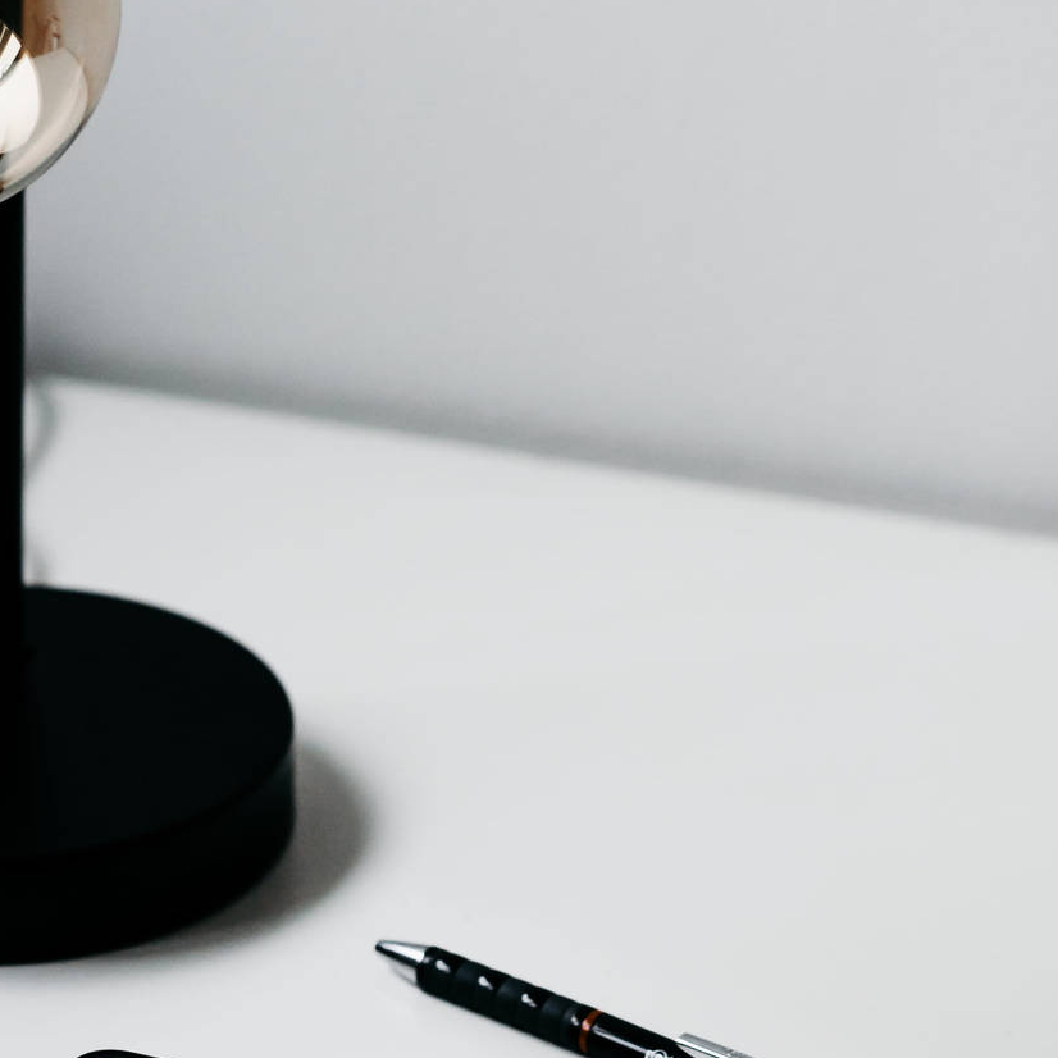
To fit around the pen grip, the fingers should spread 9 mm.
The estimate for the length of the pen grip is 37 mm.
